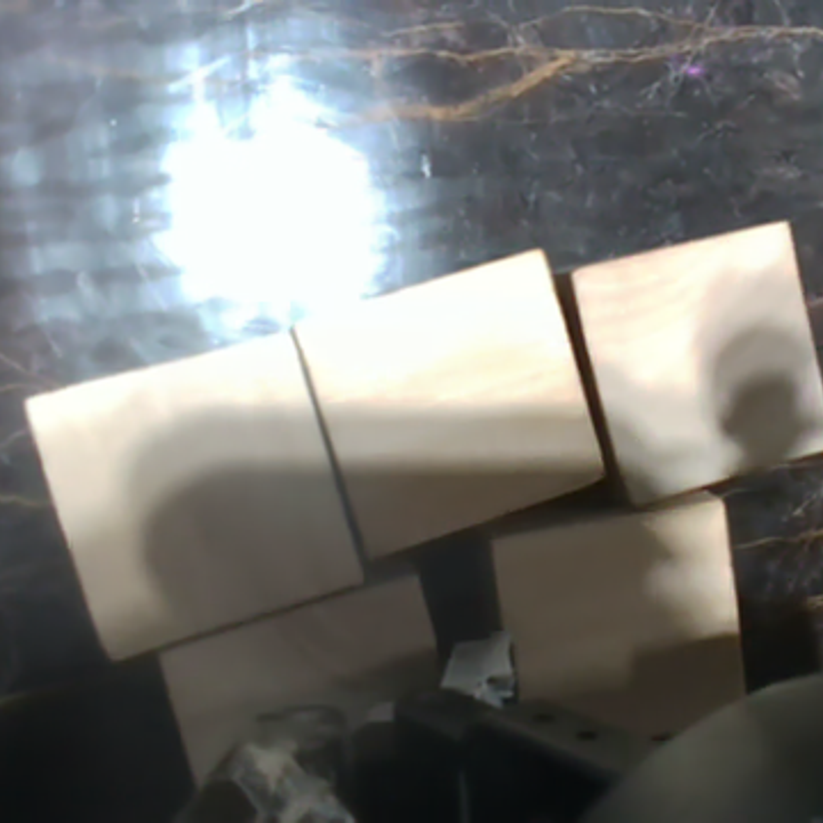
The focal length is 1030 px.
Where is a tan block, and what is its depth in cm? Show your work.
Pixel: (444, 376)
Edges: (332, 442), (574, 365)
Apparent span = sqrt((574 - 332)**2 + (442 - 365)**2) = 254 px
Actual span ~ 4.9 cm
Distance = focal length * actual span / apparent span = 1030 * 4.9 / 254 = 19.9 cm
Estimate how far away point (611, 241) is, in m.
0.253
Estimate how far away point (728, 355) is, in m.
0.208
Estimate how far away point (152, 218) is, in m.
0.229
